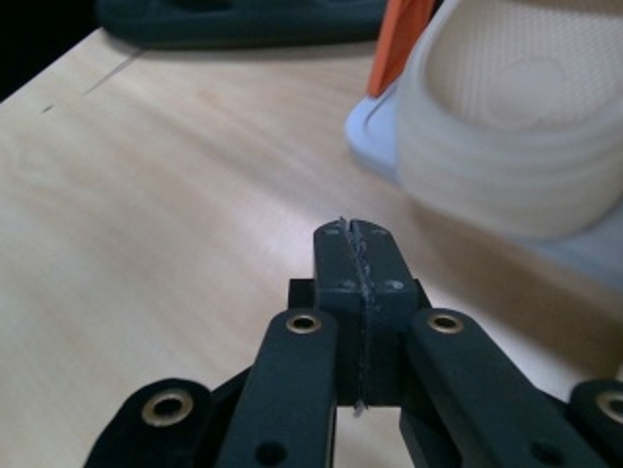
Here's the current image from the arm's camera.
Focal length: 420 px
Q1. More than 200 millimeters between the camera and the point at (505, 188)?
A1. no

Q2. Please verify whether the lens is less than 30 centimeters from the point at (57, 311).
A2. yes

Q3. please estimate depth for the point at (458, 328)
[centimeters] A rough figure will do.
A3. About 7 centimeters from the camera.

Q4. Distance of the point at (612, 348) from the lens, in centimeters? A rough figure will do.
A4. Roughly 14 centimeters from the viewpoint.

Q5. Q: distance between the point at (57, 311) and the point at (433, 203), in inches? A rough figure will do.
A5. It's about 7 inches.

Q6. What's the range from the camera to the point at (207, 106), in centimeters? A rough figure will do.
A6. Approximately 26 centimeters.

